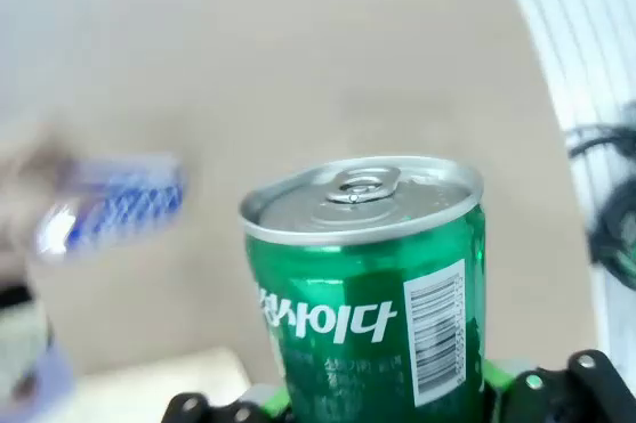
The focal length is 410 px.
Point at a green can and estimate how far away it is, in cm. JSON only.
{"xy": [367, 247], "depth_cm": 8.0}
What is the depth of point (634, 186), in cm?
42.3
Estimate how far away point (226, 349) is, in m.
0.381
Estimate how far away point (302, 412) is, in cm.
10.3
